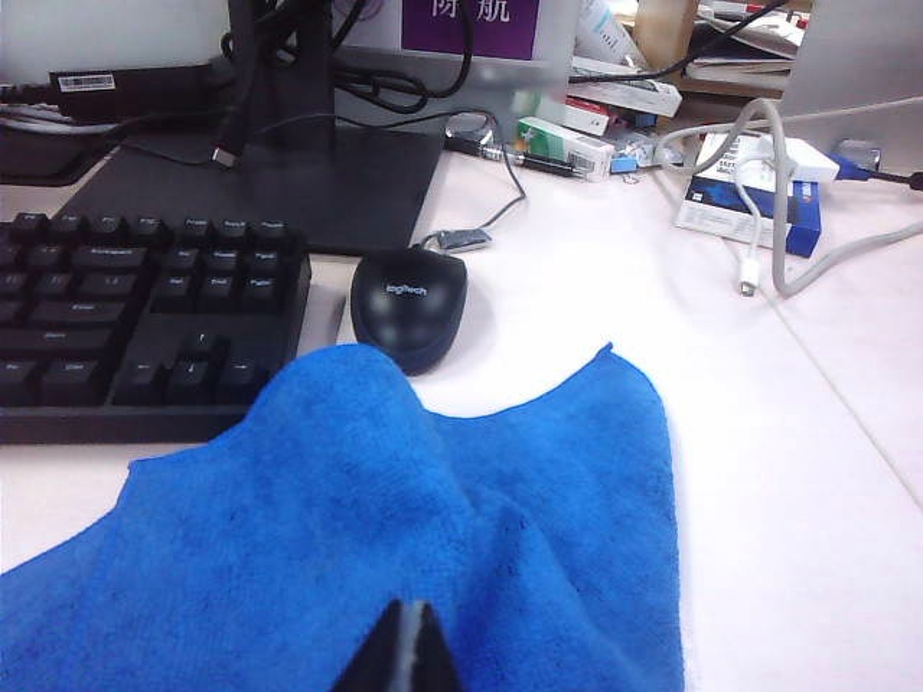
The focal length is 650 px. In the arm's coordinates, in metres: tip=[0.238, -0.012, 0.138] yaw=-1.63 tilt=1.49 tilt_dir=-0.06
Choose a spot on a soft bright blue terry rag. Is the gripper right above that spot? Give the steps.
Soft bright blue terry rag: at (245, 562)
Where the gripper would land: below the image
Offset right in the image ≈ -0.057 m
Offset up in the image ≈ 0.072 m
Image right, in the arm's axes = (cos(yaw), sin(yaw)) = (cos(-1.63), sin(-1.63)) = (-0.059, -0.998)
Image up, in the arm's axes = (-sin(yaw), cos(yaw)) = (0.998, -0.059)
Move = offset right × image right + offset up × image up = -0.057 × (-0.059, -0.998) + 0.072 × (0.998, -0.059) = (0.075, 0.053) m
Target = tip + move = (0.238, -0.012) + (0.075, 0.053) = (0.313, 0.041) m
Length of the move = √(0.075² + 0.053²) = 0.092 m
Lined up (within 0.02 m)? 0.092 ≥ 0.02, so no
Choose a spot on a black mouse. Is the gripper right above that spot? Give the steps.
Black mouse: at (408, 291)
Where the gripper would land: below the image
Offset right in the image ≈ -0.024 m
Offset up in the image ≈ 0.234 m
Image right, in the arm's axes = (cos(yaw), sin(yaw)) = (cos(-1.63), sin(-1.63)) = (-0.059, -0.998)
Image up, in the arm's axes = (-sin(yaw), cos(yaw)) = (0.998, -0.059)
Move = offset right × image right + offset up × image up = -0.024 × (-0.059, -0.998) + 0.234 × (0.998, -0.059) = (0.235, 0.010) m
Target = tip + move = (0.238, -0.012) + (0.235, 0.010) = (0.473, -0.002) m
Length of the move = √(0.235² + 0.010²) = 0.235 m
Lined up (within 0.02 m)? 0.235 ≥ 0.02, so no
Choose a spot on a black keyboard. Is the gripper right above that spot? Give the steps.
Black keyboard: at (146, 330)
Where the gripper would land: below the image
Offset right in the image ≈ -0.136 m
Offset up in the image ≈ 0.189 m
Image right, in the arm's axes = (cos(yaw), sin(yaw)) = (cos(-1.63), sin(-1.63)) = (-0.059, -0.998)
Image up, in the arm's axes = (-sin(yaw), cos(yaw)) = (0.998, -0.059)
Move = offset right × image right + offset up × image up = -0.136 × (-0.059, -0.998) + 0.189 × (0.998, -0.059) = (0.197, 0.125) m
Target = tip + move = (0.238, -0.012) + (0.197, 0.125) = (0.435, 0.113) m
Length of the move = √(0.197² + 0.125²) = 0.233 m
Lined up (within 0.02 m)? 0.233 ≥ 0.02, so no
